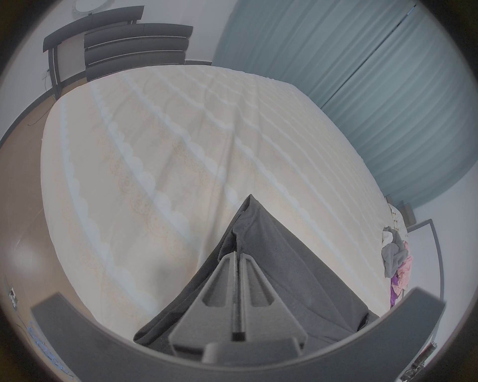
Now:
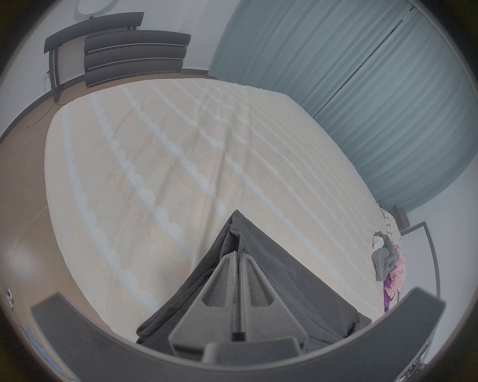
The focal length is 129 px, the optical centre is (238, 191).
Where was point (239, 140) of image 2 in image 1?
[249, 123]
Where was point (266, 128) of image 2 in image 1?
[276, 115]
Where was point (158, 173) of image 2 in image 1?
[159, 155]
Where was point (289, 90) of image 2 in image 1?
[295, 80]
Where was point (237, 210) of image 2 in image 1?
[251, 195]
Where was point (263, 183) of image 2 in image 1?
[276, 169]
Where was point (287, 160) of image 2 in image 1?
[299, 147]
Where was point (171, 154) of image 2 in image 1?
[174, 135]
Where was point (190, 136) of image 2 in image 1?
[196, 118]
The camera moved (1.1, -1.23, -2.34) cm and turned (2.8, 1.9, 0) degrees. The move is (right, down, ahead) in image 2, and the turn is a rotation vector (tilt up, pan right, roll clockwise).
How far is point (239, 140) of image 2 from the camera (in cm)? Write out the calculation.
In image 1: (249, 123)
Lens distortion: small
Corrected for the turn = (249, 123) rotated by (-2.8, -1.9, 0) degrees = (244, 131)
Parallax in y = 131 - 140 = -9 px, too small to triangulate
Depth ≈ 28.0 cm
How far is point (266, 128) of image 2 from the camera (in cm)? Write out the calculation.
In image 1: (276, 115)
Lens distortion: too large to triangulate
Depth ≈ 37.4 cm
